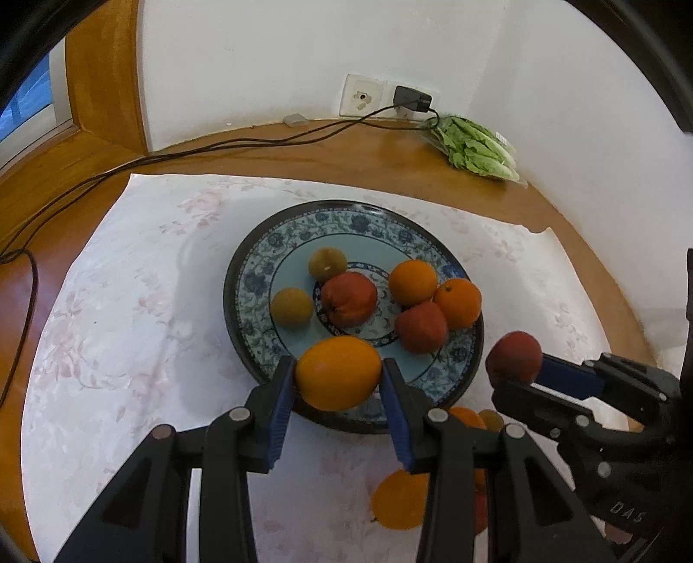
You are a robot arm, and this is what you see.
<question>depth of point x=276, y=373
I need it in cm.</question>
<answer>10.2 cm</answer>
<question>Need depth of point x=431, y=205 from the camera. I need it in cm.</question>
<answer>28.2 cm</answer>
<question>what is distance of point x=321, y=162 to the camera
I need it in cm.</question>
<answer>30.4 cm</answer>
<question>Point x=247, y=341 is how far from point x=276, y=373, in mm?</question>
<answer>42 mm</answer>
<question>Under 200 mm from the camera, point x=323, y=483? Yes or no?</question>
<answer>yes</answer>
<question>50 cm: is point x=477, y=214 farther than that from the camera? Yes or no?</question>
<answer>no</answer>
